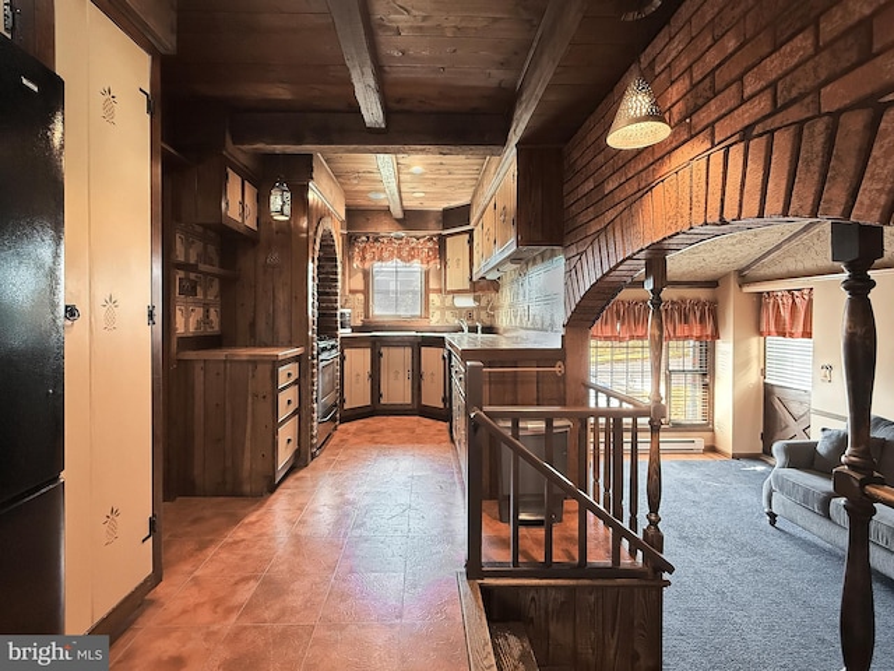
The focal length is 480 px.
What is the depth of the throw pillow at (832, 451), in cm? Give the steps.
Edge pixels: (829, 428), (829, 473)
Actual size ≈ 36.9 cm
Size in pixels = 473 - 428 = 45 px
Distance = focal length * actual size / size in pixels = 480 * 36.9 / 45 = 393.6 cm
